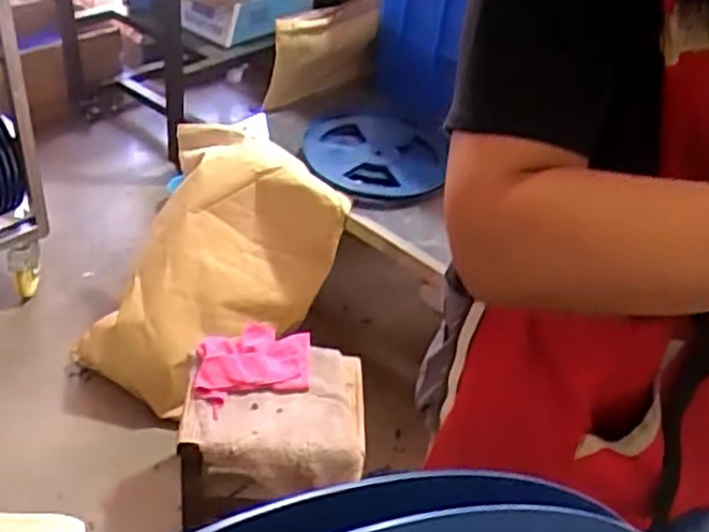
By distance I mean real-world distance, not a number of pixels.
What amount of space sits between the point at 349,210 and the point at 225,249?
0.26 meters

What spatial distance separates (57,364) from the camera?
66.66 inches

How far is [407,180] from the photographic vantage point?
1561 millimetres

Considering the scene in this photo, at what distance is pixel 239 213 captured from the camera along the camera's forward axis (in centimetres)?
155.5

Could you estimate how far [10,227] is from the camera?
5.826ft

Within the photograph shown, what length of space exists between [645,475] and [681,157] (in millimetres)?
278

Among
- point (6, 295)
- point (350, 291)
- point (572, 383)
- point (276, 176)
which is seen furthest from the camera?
point (6, 295)

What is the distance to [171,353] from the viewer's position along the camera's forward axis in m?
1.57

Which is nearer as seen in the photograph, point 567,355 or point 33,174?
point 567,355

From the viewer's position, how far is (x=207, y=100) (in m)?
2.86

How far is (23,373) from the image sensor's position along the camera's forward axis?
169.2 cm

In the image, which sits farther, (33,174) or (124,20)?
(124,20)

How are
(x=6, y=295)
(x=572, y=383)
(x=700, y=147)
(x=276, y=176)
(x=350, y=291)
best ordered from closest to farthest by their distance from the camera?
(x=700, y=147) → (x=572, y=383) → (x=276, y=176) → (x=350, y=291) → (x=6, y=295)

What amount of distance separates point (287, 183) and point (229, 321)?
0.991 feet

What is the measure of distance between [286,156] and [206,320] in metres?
0.38

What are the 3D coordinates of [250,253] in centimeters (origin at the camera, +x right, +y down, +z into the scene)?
(-21.1, -2.5, 154.1)

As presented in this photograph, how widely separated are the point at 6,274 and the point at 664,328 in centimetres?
165.0

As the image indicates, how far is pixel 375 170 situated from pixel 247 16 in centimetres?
82.6

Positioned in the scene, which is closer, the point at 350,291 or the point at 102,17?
the point at 350,291

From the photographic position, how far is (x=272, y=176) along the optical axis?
1516mm

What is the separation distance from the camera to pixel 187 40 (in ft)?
7.54

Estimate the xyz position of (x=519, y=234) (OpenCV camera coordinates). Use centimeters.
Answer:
(9.2, -1.8, 42.3)

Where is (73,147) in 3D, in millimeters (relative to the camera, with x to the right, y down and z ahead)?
(-939, -396, 2532)
